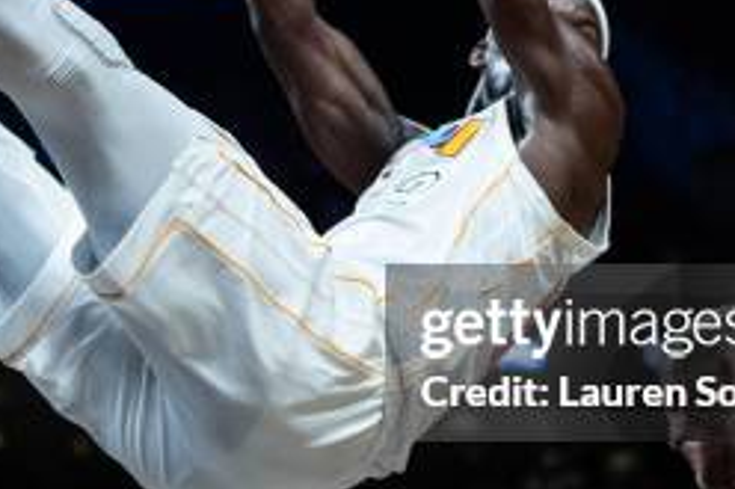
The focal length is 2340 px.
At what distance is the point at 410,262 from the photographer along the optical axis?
399 centimetres

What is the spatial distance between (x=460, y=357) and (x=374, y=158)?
939mm

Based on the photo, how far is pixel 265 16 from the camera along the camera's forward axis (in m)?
5.04

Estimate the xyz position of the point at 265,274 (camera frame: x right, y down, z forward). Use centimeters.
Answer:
(-16, 5, 374)

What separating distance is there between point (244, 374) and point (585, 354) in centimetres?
1025

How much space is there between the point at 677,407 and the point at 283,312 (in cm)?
93

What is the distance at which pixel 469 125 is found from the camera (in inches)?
168

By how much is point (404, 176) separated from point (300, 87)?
755 mm

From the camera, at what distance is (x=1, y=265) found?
3896 mm

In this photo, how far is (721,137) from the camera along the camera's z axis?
18248 mm

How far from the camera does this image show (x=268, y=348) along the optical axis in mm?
3737

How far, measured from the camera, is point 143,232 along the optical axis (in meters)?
3.62

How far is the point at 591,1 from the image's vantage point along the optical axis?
445cm

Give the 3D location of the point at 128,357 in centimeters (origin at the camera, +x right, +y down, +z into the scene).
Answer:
(-41, 19, 398)

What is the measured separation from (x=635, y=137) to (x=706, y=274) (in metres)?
2.12

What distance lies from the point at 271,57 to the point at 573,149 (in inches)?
42.5

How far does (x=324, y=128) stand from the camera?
4.88 metres

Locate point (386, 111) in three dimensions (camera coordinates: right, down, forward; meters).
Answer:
(0.04, -0.28, 4.92)
